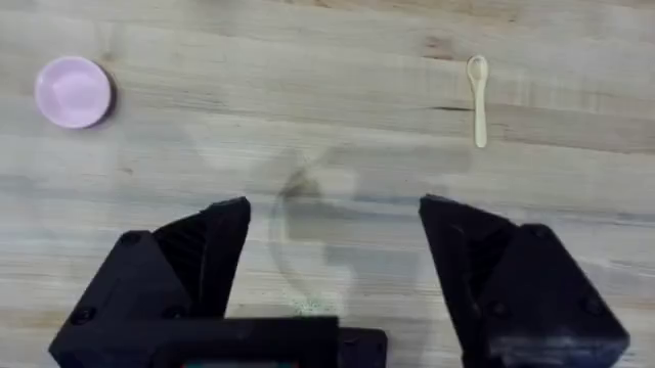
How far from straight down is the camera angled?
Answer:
5 degrees
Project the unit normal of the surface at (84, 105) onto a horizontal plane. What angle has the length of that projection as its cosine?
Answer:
87 degrees
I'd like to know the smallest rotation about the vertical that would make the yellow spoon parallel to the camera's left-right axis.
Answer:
90 degrees
